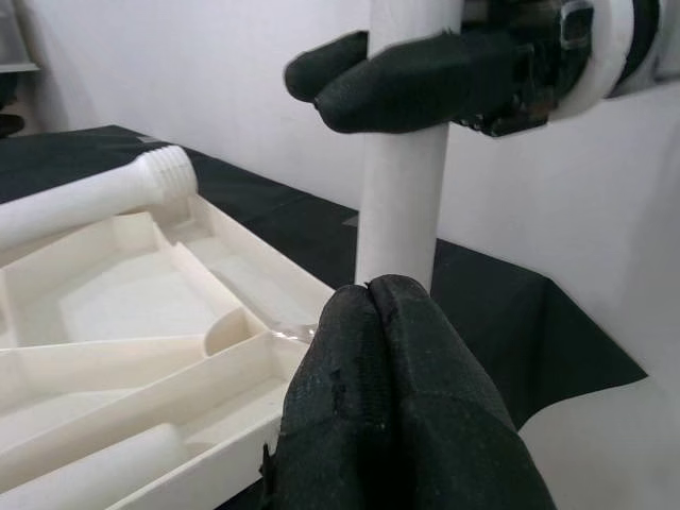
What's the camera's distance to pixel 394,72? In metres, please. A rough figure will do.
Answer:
The depth is 0.12 m.
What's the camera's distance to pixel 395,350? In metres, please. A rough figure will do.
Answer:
The depth is 0.07 m.
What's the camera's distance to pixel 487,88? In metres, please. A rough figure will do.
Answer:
The depth is 0.14 m.
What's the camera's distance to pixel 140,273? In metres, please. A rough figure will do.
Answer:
The depth is 0.36 m.
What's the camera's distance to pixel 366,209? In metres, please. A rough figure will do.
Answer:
The depth is 0.18 m.
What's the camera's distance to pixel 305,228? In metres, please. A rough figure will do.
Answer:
The depth is 0.46 m.
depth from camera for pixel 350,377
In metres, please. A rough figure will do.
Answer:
Estimated at 0.06 m.
